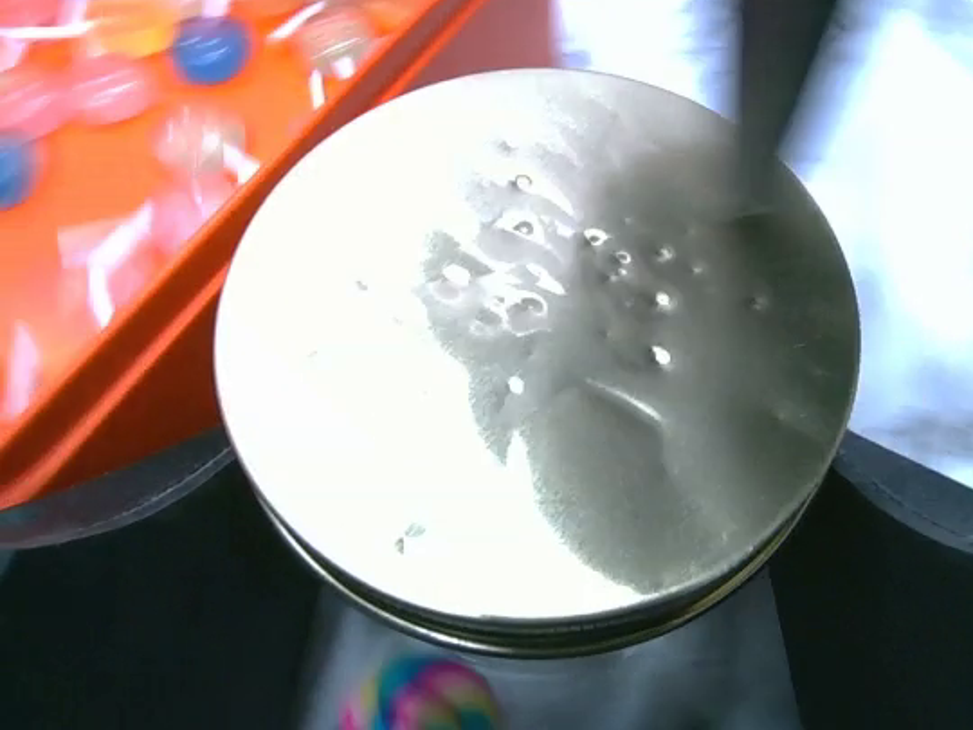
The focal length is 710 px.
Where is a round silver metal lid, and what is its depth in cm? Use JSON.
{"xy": [537, 388], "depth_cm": 8.1}
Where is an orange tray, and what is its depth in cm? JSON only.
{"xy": [163, 370], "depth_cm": 10.7}
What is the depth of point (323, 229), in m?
0.091
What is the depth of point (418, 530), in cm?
7.3
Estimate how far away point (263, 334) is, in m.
0.084
